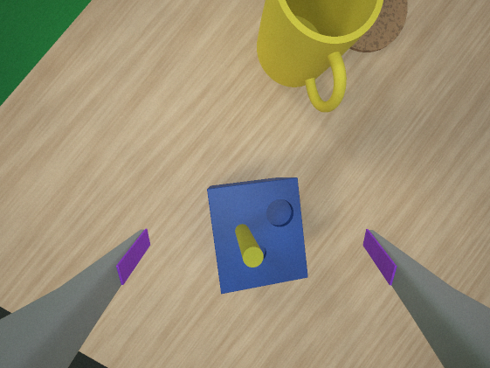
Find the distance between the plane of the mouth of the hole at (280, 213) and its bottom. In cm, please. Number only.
0.7
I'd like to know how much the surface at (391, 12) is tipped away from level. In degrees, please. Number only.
0
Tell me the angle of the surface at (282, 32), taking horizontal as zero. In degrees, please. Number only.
90
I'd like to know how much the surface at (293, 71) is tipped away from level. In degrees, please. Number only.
88
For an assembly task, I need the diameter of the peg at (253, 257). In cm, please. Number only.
1.1
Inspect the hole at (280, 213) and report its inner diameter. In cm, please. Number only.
2.3
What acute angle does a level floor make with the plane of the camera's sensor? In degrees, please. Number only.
6
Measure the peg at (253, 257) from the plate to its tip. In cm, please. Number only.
6.4
